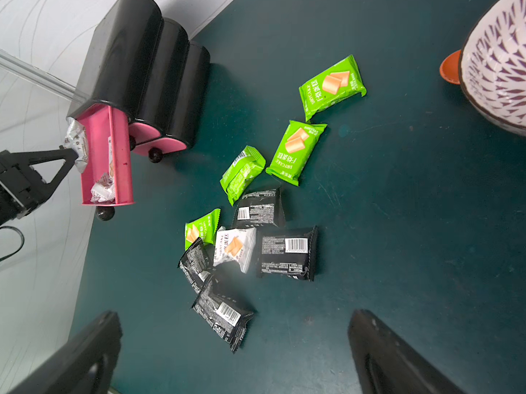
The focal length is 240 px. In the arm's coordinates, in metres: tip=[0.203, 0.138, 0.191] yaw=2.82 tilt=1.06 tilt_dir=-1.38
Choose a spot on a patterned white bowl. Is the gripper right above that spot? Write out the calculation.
Patterned white bowl: at (515, 52)
Spot straight below the gripper: (364, 314)
Gap right in the image ~ 0.145 m
Gap up in the image ~ 0.171 m
Image right, in the arm's axes = (cos(yaw), sin(yaw)) = (cos(2.82), sin(2.82)) = (-0.949, 0.316)
Image up, in the arm's axes = (-sin(yaw), cos(yaw)) = (-0.316, -0.949)
Move = gap right * image right + gap up * image up = 0.145 * (-0.949, 0.316) + 0.171 * (-0.316, -0.949) = (-0.192, -0.116) m
Target = tip + move = (0.203, 0.138) + (-0.192, -0.116) = (0.011, 0.022) m
Distance to move = sqrt((-0.192)**2 + (-0.116)**2) = 0.224 m
Lined up (within 0.02 m)? 0.224 >= 0.02, so no
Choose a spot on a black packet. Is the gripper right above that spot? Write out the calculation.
Black packet: at (288, 246)
Spot straight below the gripper: (364, 314)
Gap right in the image ~ -0.065 m
Gap up in the image ~ 0.064 m
Image right, in the arm's axes = (cos(yaw), sin(yaw)) = (cos(2.82), sin(2.82)) = (-0.949, 0.316)
Image up, in the arm's axes = (-sin(yaw), cos(yaw)) = (-0.316, -0.949)
Move = gap right * image right + gap up * image up = -0.065 * (-0.949, 0.316) + 0.064 * (-0.316, -0.949) = (0.041, -0.081) m
Target = tip + move = (0.203, 0.138) + (0.041, -0.081) = (0.244, 0.057) m
Distance to move = sqrt(0.041**2 + (-0.081)**2) = 0.091 m
Lined up (within 0.02 m)? 0.091 >= 0.02, so no
